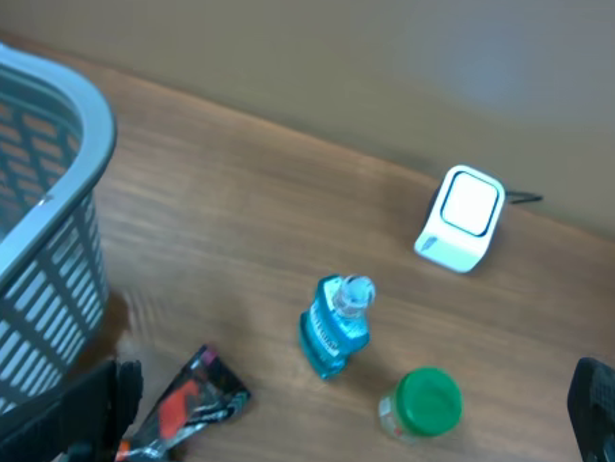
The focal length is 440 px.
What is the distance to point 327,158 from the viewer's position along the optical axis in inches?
27.19

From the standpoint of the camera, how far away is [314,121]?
27.40 inches

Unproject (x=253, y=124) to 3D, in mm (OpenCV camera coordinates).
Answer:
(-83, -167, 698)

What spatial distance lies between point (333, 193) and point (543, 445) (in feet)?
1.411

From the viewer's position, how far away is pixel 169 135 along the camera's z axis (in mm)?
659

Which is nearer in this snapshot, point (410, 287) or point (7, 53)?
point (7, 53)

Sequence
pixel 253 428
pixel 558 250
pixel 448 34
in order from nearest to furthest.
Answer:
pixel 253 428 → pixel 448 34 → pixel 558 250

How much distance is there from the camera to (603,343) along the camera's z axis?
1.975 feet

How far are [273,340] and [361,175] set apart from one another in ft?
0.960

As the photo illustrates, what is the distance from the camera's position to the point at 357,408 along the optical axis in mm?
502

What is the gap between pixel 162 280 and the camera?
0.544 m

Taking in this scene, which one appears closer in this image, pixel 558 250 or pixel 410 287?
pixel 410 287

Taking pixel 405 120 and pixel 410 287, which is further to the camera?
pixel 405 120

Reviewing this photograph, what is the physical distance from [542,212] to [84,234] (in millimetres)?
679

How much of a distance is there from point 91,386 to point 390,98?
0.603 meters

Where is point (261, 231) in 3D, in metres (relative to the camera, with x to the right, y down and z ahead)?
(-0.060, 0.001, 0.601)

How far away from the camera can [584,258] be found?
0.678m

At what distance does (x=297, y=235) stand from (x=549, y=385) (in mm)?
391

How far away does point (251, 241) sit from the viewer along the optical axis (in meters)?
0.591

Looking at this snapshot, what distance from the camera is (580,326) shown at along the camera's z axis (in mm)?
609

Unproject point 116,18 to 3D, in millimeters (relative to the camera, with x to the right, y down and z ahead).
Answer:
(-263, -295, 632)

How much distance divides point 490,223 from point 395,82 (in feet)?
0.775

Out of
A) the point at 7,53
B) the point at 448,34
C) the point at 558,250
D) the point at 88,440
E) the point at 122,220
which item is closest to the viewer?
the point at 88,440
